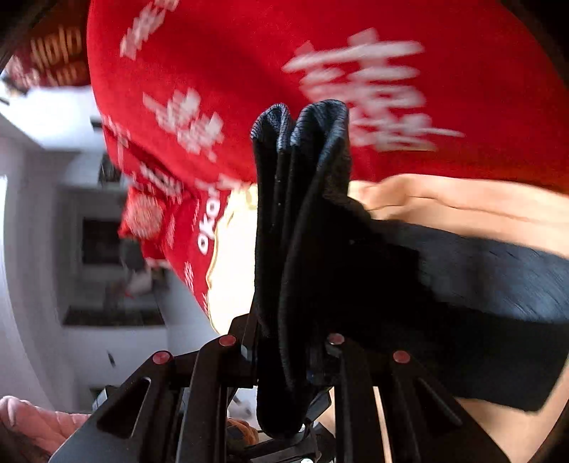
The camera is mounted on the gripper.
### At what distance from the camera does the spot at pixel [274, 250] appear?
approximately 0.090 meters

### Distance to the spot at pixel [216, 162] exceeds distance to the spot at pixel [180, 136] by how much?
approximately 0.067 meters

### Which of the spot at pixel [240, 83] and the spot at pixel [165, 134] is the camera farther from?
the spot at pixel [165, 134]

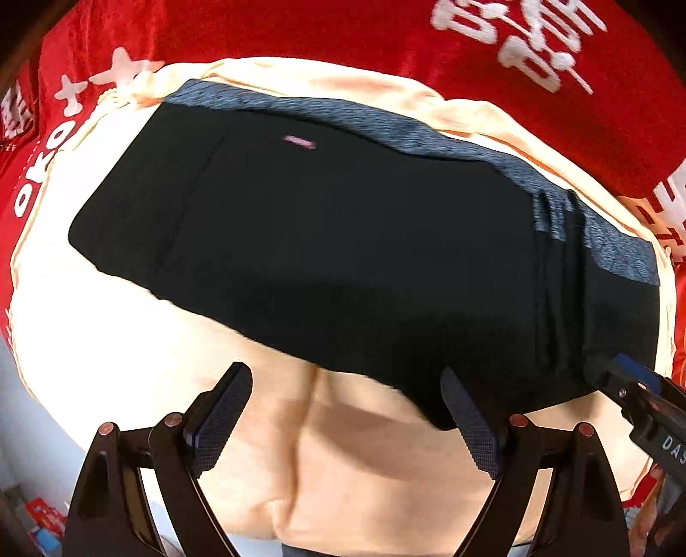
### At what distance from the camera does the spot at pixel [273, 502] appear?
approximately 0.135 meters

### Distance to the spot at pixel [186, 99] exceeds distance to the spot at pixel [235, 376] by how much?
approximately 0.085 meters

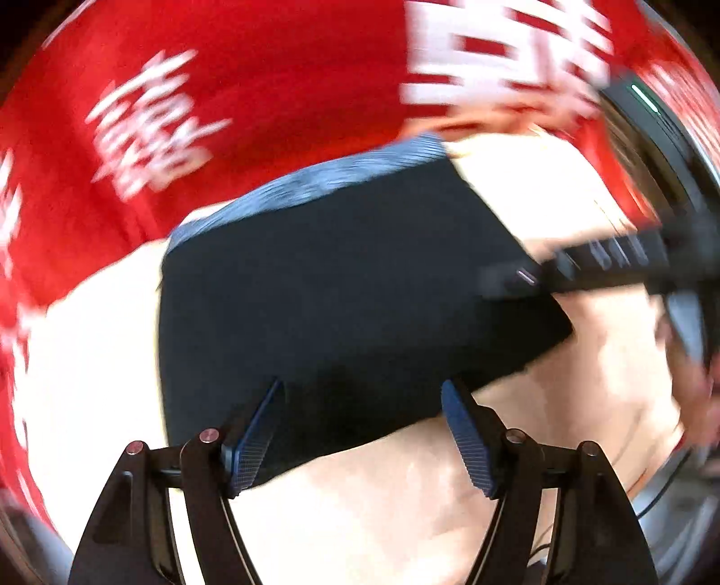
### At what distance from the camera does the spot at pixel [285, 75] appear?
approximately 0.171 meters

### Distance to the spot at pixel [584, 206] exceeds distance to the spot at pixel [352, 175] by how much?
approximately 0.061 meters

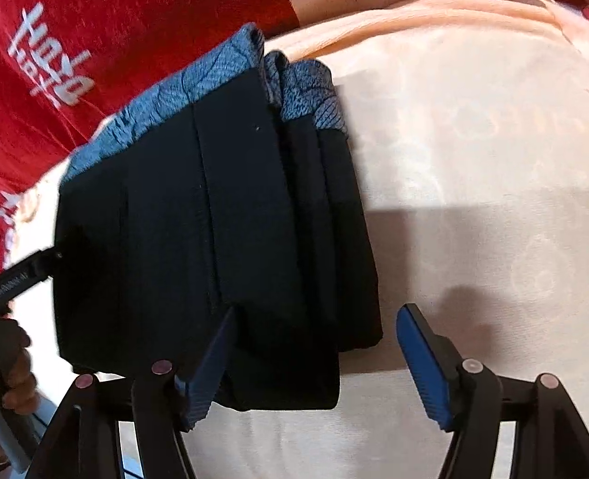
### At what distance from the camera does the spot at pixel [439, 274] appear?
approximately 0.151 meters

